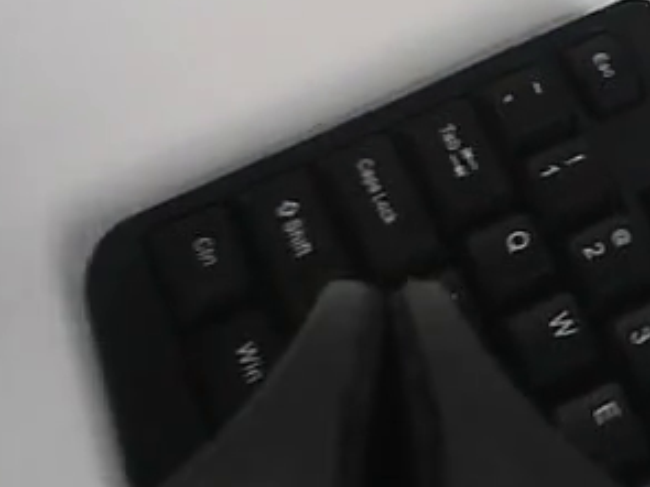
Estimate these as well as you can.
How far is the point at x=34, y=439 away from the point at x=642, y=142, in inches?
My estimate is 5.6 inches.
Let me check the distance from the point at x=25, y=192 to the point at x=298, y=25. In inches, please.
They're about 3.0 inches apart.
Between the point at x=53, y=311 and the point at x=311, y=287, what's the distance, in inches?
approx 2.4 inches
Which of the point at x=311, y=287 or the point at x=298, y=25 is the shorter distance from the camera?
It's the point at x=311, y=287.
